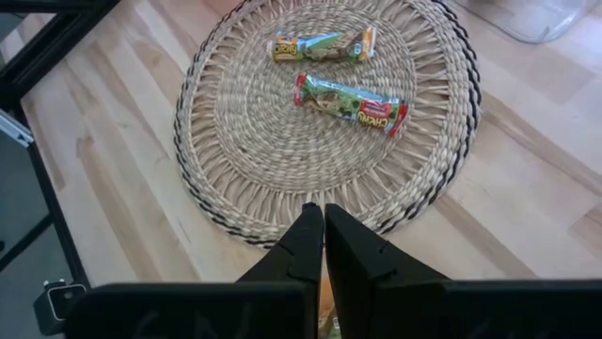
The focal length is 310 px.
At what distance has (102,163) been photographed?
0.45 m

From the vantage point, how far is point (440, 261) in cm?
28.0

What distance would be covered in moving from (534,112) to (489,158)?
0.06 meters

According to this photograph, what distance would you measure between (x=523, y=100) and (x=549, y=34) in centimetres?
7.6

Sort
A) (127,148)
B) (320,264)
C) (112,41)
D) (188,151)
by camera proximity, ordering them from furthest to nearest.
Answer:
(112,41) → (127,148) → (188,151) → (320,264)

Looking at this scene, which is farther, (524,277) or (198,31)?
(198,31)

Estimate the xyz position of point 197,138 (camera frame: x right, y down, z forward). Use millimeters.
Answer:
(-133, -36, 401)

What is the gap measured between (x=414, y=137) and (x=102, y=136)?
446mm

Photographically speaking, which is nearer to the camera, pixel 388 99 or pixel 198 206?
pixel 388 99

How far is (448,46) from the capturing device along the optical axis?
32.9cm

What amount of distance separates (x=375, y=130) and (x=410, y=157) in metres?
0.05

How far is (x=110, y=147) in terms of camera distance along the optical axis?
1.492 ft

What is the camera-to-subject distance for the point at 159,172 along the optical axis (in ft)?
1.35

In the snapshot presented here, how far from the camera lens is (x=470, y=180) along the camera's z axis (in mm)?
291

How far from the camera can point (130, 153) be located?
43.9cm

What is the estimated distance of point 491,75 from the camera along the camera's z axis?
1.020 feet

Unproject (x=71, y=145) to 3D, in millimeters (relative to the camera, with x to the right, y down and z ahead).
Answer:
(-361, -34, 484)

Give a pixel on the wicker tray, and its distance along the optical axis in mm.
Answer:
(236, 160), 375 mm
